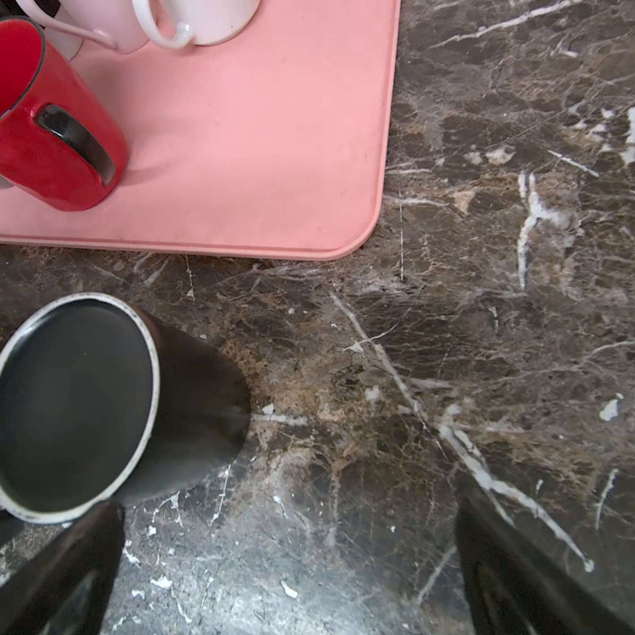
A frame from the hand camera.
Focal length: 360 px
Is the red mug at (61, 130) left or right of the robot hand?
Left, I think.

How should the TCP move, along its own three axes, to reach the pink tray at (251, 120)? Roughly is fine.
Move 0.03 m to the left, 0.09 m up and 0.24 m forward.

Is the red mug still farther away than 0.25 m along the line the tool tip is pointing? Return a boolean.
False

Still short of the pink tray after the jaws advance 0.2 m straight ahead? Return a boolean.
True

